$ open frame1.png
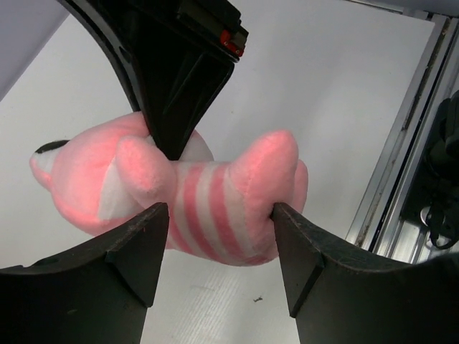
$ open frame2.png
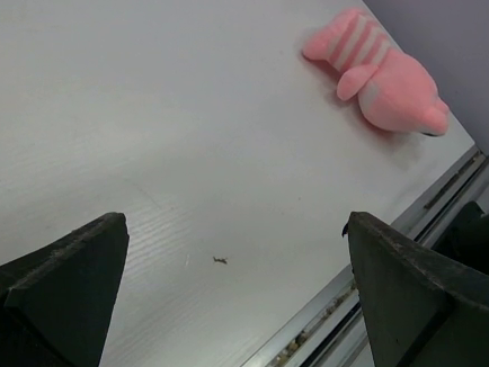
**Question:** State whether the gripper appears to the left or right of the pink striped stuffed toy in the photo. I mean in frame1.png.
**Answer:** right

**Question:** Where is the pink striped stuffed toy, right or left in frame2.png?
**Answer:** right

